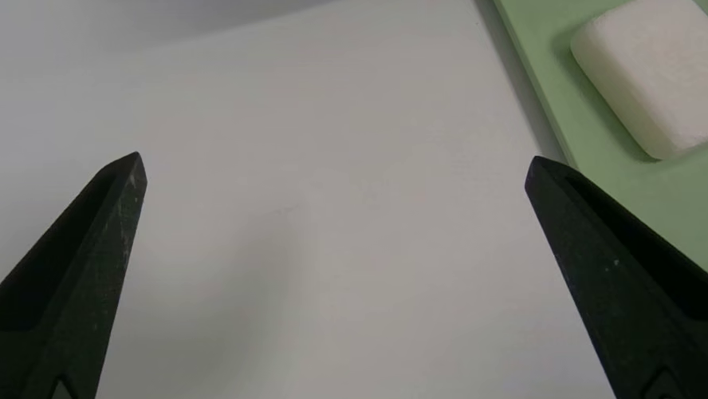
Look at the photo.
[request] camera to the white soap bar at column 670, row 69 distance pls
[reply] Around 27.7 centimetres.
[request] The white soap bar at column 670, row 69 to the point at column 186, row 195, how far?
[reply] Around 26.5 centimetres.
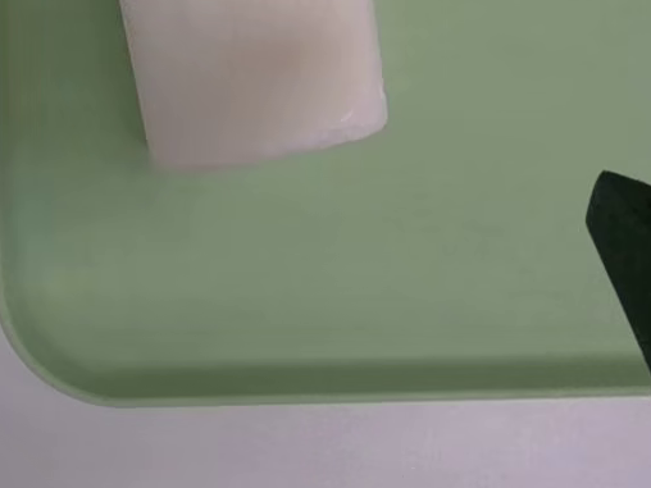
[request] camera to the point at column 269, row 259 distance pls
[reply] Around 23.3 centimetres.
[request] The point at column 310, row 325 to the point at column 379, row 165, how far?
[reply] Around 4.9 centimetres.
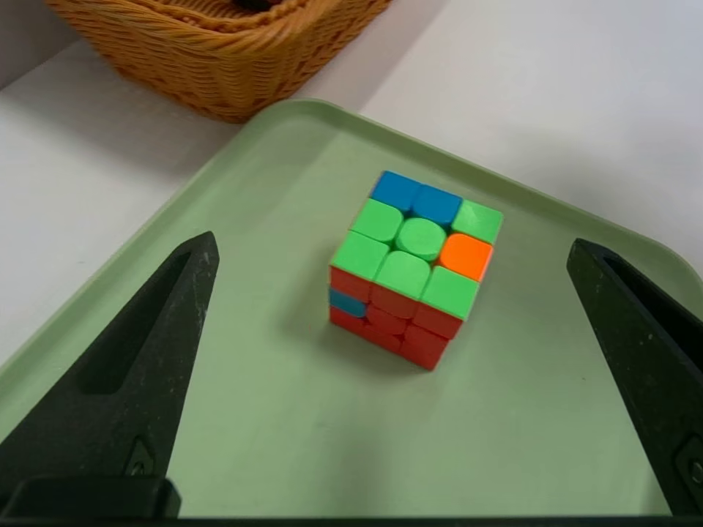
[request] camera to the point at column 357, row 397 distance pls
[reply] Around 21.1 centimetres.
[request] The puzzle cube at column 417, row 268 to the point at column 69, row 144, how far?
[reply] Around 24.1 centimetres.
